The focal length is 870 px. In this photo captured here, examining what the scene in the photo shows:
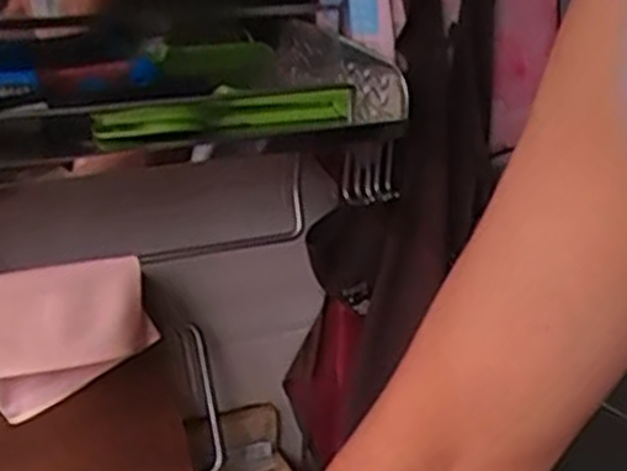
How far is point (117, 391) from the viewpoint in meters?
0.672

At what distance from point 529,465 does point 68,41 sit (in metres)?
0.529

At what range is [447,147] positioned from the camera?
0.687 m

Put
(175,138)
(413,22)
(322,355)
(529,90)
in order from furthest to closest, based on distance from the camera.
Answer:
(322,355) > (529,90) > (413,22) > (175,138)

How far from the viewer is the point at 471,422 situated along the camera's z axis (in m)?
0.354

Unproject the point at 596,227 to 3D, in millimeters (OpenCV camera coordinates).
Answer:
(99, -3, 307)

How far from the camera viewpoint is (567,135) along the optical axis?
0.309 metres

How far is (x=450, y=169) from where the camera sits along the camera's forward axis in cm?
69.5

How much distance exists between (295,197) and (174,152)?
0.317 feet

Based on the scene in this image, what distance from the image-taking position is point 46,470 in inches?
26.05

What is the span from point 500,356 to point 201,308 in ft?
1.500

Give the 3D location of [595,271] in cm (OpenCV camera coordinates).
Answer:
(9.9, 1.3, 30.9)

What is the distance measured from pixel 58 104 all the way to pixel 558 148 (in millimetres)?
341

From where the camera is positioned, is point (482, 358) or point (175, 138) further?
point (175, 138)

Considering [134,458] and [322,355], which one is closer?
[134,458]

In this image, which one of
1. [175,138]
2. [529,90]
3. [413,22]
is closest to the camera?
[175,138]

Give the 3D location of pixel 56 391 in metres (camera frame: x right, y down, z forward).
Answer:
(-0.175, 0.106, 0.585)

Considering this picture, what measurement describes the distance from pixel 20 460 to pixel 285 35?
1.383ft

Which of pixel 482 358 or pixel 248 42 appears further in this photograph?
pixel 248 42

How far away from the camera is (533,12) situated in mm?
702

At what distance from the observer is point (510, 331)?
334 millimetres

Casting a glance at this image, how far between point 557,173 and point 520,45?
42.0 centimetres

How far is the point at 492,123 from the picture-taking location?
0.713m
